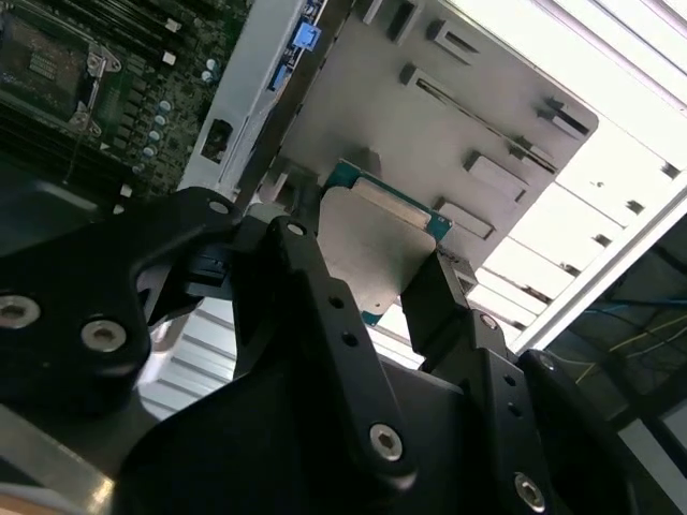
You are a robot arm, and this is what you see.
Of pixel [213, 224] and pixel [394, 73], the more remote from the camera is pixel [394, 73].
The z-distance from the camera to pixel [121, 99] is 12.9 in.
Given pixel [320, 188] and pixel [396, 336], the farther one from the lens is pixel [396, 336].
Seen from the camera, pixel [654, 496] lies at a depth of 3.2 in.
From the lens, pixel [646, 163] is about 14.4 in away.
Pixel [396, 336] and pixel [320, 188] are 13.4 in apart.
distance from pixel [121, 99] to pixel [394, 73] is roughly 8.4 in
